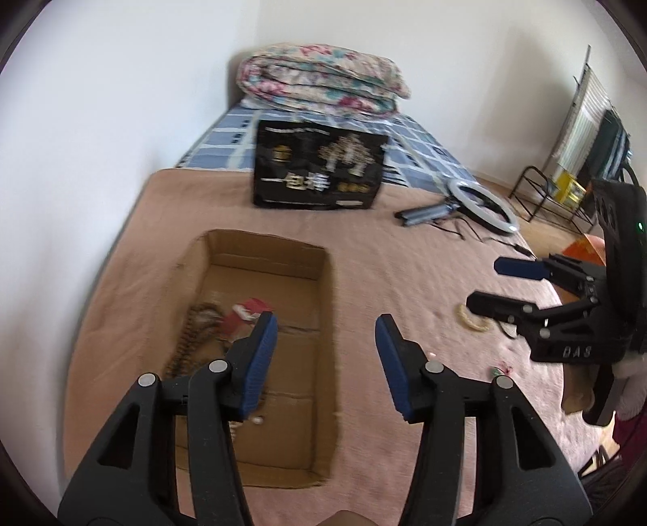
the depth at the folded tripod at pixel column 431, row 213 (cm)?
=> Roughly 49.5 cm from the viewpoint.
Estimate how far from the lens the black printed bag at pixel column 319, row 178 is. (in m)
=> It's roughly 0.409 m from the lens.
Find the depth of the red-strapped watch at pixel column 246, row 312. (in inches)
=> Somewhere near 8.7 in.
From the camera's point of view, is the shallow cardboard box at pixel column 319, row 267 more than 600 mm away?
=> No.
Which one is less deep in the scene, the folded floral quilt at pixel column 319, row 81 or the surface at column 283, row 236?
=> The surface at column 283, row 236 is closest.
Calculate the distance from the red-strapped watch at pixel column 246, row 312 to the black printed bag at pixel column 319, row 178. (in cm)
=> Roughly 27.0 cm.
